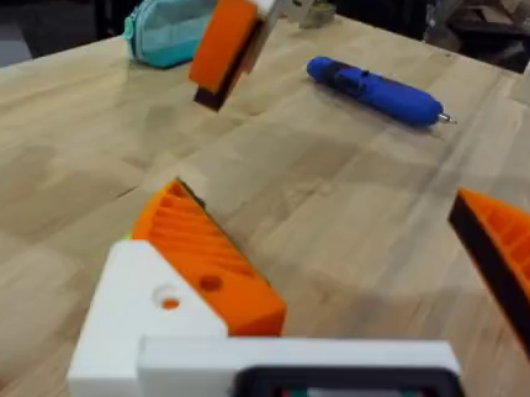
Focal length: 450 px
how long is the blue screwdriver actually, not in the image -> 21.1 cm.
the blue screwdriver, width -> 4.5 cm.
distance from camera to the blue screwdriver? -> 61.8 cm.
Could you estimate how far the teal pouch is from the camera? -> 65.9 cm.
